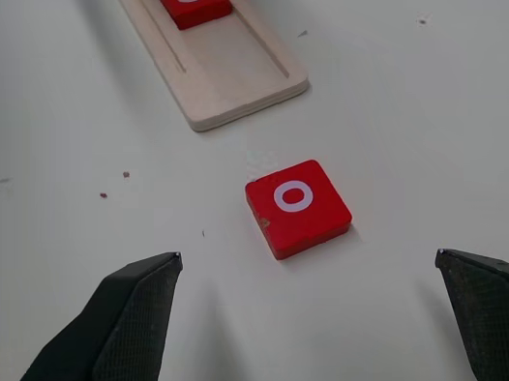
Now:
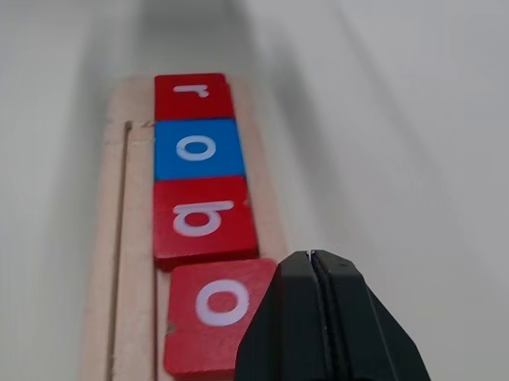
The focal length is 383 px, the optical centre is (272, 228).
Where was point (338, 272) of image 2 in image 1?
on the gripper
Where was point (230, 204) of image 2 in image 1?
out of view
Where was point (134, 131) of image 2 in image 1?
out of view
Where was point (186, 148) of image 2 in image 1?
out of view
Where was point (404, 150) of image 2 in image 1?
out of view
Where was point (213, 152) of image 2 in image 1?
out of view
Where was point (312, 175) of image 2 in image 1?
out of view
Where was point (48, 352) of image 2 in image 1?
[130, 86]
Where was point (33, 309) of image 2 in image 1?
[110, 72]
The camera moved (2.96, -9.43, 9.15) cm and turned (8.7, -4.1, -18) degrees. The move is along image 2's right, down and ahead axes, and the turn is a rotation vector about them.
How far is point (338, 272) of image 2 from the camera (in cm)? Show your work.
In image 1: it moves with the camera, so can't triangulate
Estimated depth ≈ 7.8 cm
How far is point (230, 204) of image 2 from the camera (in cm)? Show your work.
In image 1: out of view, so can't triangulate
Estimated depth ≈ 12.9 cm
